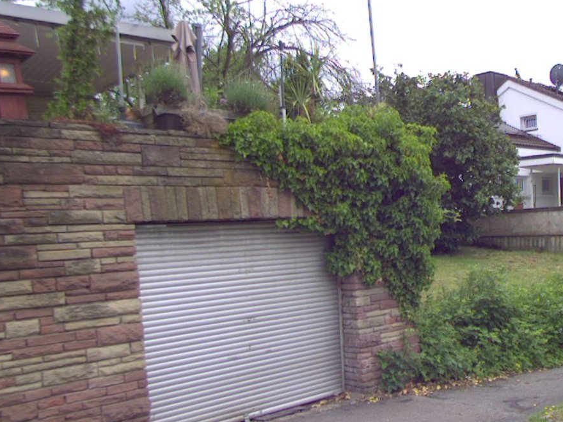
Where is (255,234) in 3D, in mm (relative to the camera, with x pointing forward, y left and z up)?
(6704, 260, -239)

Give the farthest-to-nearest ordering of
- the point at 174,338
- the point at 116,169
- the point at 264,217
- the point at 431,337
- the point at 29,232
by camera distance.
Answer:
the point at 431,337 → the point at 264,217 → the point at 174,338 → the point at 116,169 → the point at 29,232

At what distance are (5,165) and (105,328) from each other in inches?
56.6

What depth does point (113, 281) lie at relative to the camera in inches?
217

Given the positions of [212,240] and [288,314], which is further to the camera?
[288,314]

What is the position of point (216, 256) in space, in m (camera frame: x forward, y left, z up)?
(6.41, 0.63, -0.44)

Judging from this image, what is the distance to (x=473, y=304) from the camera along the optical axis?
9049 mm

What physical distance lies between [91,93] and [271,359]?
121 inches

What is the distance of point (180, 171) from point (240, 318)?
1.57 meters

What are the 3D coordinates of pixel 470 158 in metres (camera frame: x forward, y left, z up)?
(16.16, -4.92, 1.31)

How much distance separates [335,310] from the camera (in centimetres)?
731

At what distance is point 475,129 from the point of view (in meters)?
15.7

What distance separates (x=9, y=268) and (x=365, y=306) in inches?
146

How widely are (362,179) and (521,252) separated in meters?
11.5

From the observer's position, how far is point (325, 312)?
23.6 feet

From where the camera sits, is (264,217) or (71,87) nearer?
(71,87)

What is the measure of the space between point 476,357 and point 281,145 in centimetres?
373

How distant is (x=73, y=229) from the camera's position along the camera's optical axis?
543cm

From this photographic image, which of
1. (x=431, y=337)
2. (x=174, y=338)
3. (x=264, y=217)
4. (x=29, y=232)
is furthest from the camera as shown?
(x=431, y=337)

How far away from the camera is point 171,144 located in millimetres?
6023

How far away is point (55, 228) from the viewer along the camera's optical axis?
5.36 metres

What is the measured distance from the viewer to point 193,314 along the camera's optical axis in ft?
20.4
